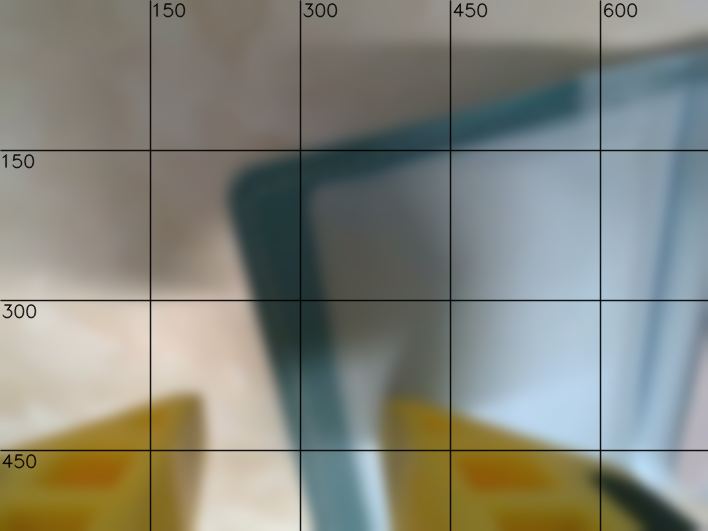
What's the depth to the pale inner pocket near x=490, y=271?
9 centimetres

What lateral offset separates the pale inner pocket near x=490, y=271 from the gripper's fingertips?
right: 4 centimetres

